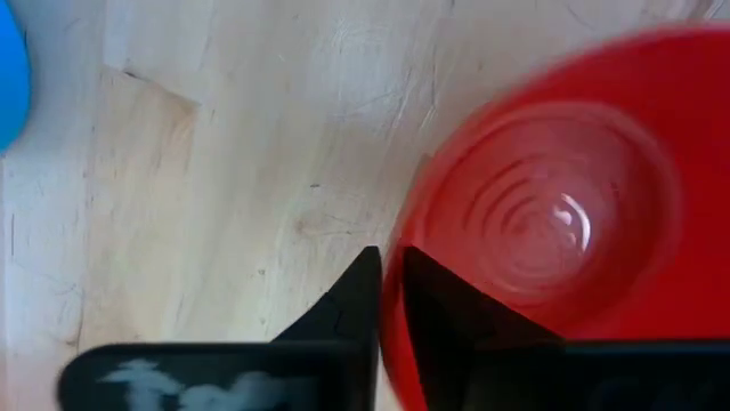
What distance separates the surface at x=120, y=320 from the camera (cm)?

Around 18.7 cm.

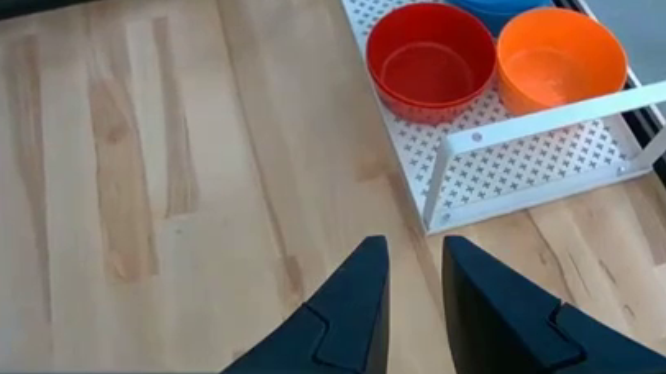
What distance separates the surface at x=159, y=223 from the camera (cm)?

Around 47.3 cm.

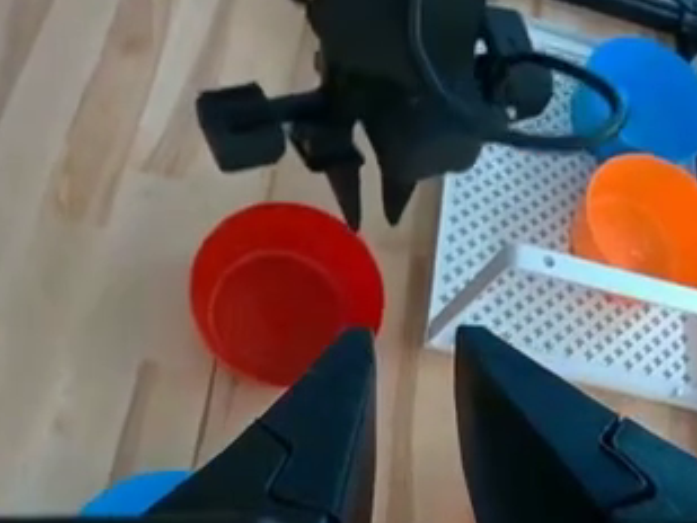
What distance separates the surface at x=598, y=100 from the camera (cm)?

Around 56.9 cm.

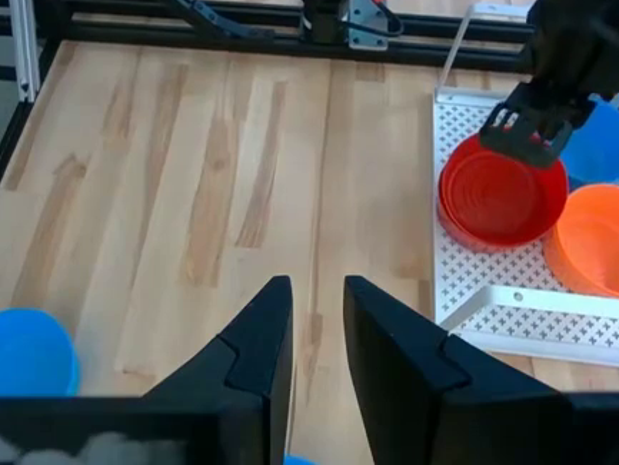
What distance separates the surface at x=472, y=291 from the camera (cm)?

Around 48.8 cm.

